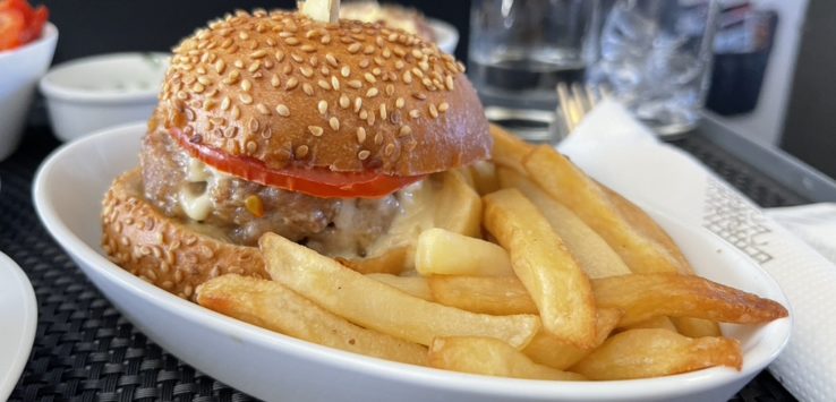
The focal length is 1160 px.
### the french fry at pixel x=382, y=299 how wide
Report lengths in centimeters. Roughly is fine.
Probably around 1 cm.

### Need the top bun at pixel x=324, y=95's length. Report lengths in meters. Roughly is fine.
My estimate is 0.09 m.

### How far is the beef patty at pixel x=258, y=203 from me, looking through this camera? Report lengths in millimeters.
Around 330 mm.

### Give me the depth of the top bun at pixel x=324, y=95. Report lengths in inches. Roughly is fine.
Somewhere near 13 in.

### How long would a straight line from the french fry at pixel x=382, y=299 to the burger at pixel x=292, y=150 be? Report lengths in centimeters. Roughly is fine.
Approximately 5 cm.

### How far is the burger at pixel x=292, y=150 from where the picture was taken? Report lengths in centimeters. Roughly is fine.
About 32 cm from the camera.

